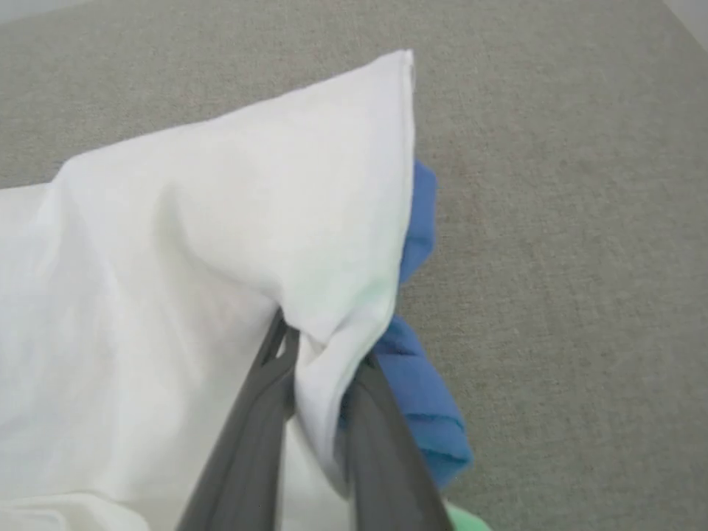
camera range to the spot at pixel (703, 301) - 15.7 centimeters.
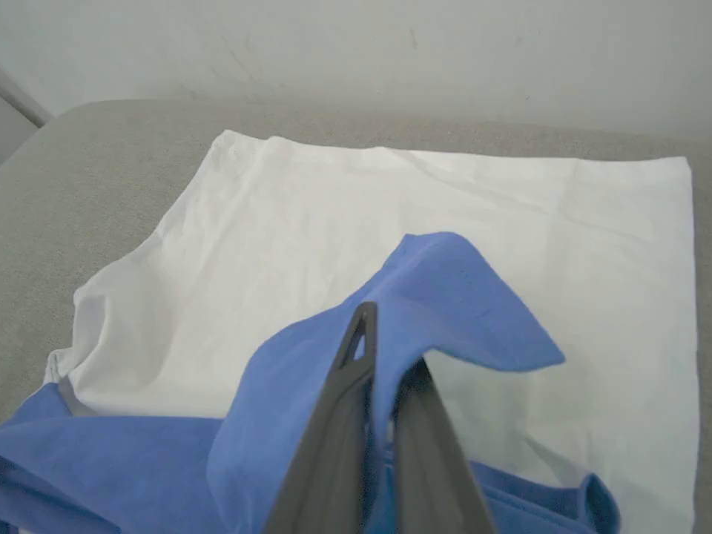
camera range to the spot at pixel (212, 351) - 21.1 centimeters.
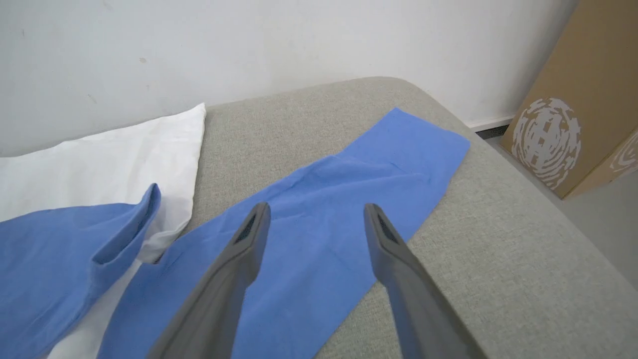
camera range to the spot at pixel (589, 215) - 55.9 centimeters.
